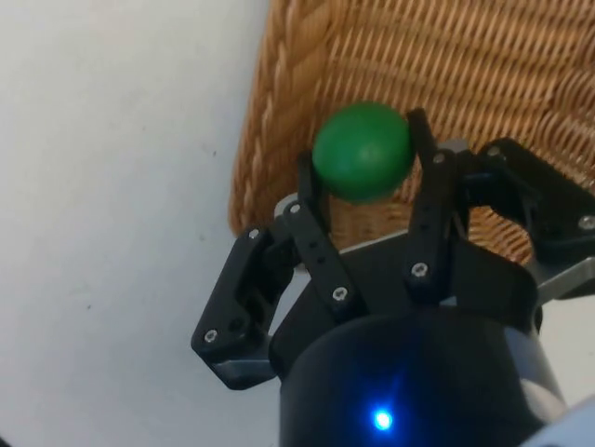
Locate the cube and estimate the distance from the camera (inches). I can't find the cube in this picture.
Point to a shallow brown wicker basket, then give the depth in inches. [445, 55], 11.7 inches
